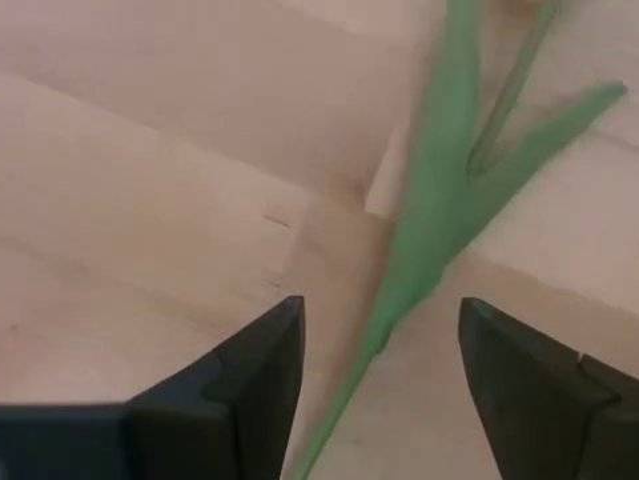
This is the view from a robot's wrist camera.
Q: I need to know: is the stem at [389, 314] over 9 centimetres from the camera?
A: Yes
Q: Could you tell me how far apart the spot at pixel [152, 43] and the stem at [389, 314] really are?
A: About 10.6 centimetres
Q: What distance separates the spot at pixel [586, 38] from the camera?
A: About 11.9 centimetres
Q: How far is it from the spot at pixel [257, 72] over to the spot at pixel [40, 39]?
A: About 6.5 centimetres
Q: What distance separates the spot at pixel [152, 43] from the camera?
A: About 12.9 centimetres
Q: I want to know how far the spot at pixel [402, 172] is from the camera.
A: About 12.7 centimetres
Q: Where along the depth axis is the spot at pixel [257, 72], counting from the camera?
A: About 12.7 centimetres
